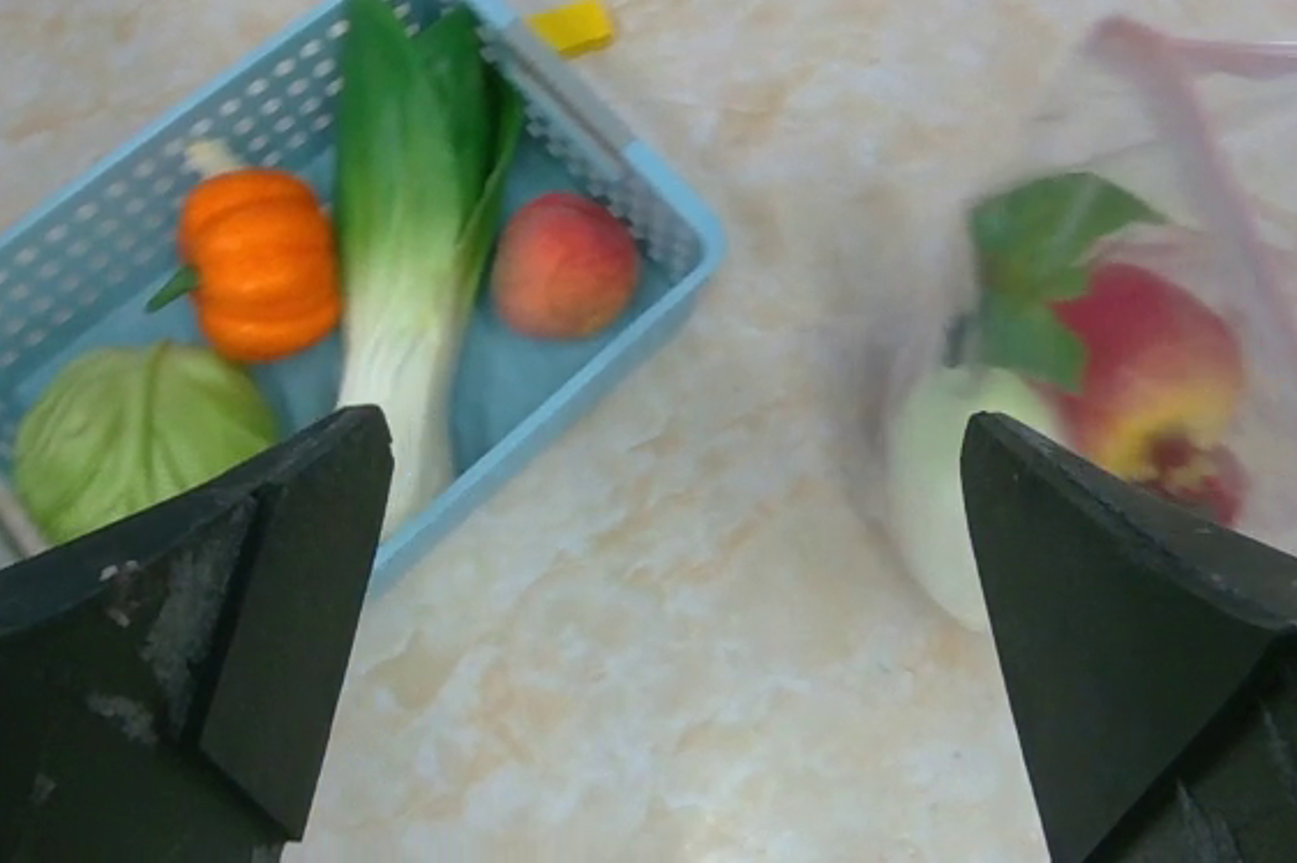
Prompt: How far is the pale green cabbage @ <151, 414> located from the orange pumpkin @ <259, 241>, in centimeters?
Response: Straight line: 7.8 centimeters.

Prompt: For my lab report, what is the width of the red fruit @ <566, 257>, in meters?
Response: 0.062 meters

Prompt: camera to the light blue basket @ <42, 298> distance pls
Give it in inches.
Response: Close to 17.3 inches.

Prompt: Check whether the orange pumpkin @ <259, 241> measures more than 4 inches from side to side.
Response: No

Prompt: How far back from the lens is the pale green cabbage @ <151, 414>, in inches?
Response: The camera is 15.1 inches from the pale green cabbage @ <151, 414>.

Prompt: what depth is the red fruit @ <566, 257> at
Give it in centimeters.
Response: 42.2 centimeters.

